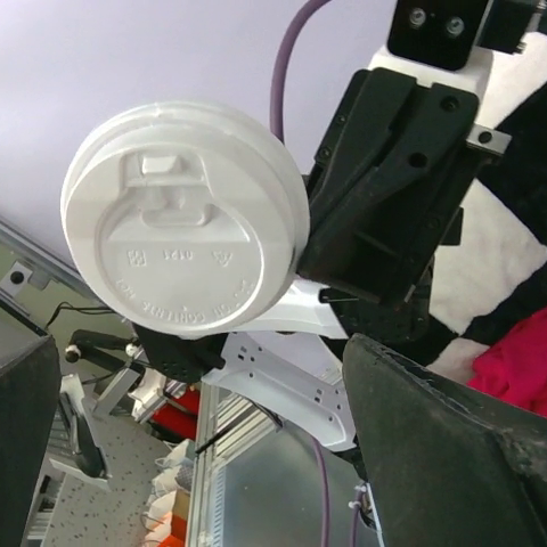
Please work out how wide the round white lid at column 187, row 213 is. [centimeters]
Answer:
A gripper closing on the round white lid at column 187, row 213 needs an opening of about 8.3 cm.
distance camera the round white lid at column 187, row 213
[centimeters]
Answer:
The round white lid at column 187, row 213 is at a depth of 16.1 cm.
